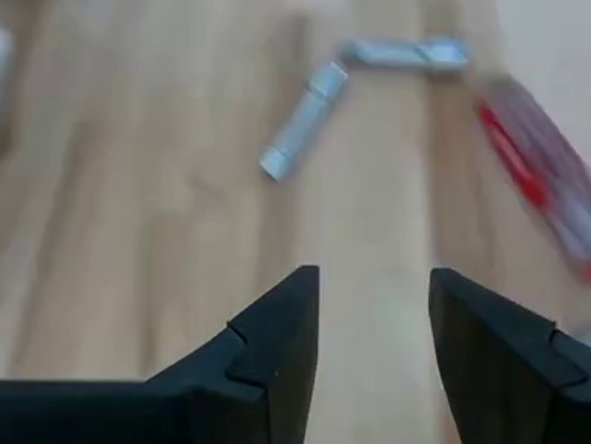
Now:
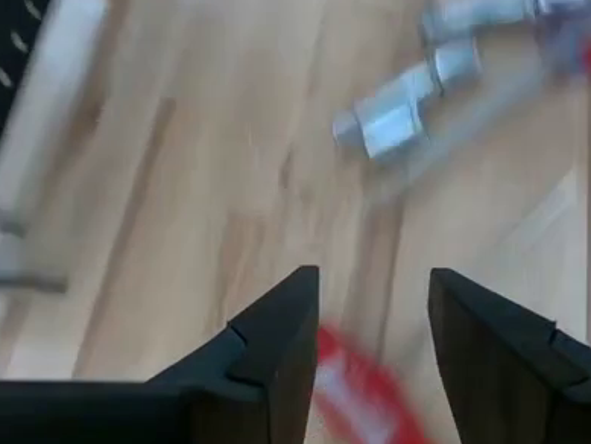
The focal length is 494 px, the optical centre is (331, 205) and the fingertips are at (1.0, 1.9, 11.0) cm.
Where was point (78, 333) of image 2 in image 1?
[6, 343]
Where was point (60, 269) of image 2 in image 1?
out of view
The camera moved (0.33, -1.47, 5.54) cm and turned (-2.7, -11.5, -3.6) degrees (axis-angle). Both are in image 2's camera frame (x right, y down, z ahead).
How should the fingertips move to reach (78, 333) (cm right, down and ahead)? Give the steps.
Match in image 1: (6, 343)
Lens distortion: small
Without the rotation = (6, 343) rotated by (2.7, 11.5, 3.6) degrees = (129, 290)
Parallax in x = 129 - 78 = 51 px
Pixels from centre = 129 - 331 = -202 px
Depth = (focal length × move right - pixels from centre × move ahead) / parallax = (494 × 0.33 - (-202) × 5.54) / 51 = (163.02 - (-1119.08)) / 51 = 1282.1 / 51 = 25.1 cm
Right of the camera ≈ -13.0 cm
Down from the camera ≈ 6.6 cm
Offset = (right, down, depth) - fingertips = (-13.0, 6.6, 25.1) - (1.0, 1.9, 11.0) = (-14.0, 4.7, 14.1) cm
Between the fingers? no
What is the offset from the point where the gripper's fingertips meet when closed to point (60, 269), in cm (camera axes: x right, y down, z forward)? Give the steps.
Match in image 1: out of view, so can't triangulate
Estimated depth ≈ 26.2 cm
Right of the camera ≈ -14.5 cm
Down from the camera ≈ 3.5 cm
Offset = (right, down, depth) - fingertips = (-14.5, 3.5, 26.2) - (1.0, 1.9, 11.0) = (-15.5, 1.6, 15.2) cm
Between the fingers? no
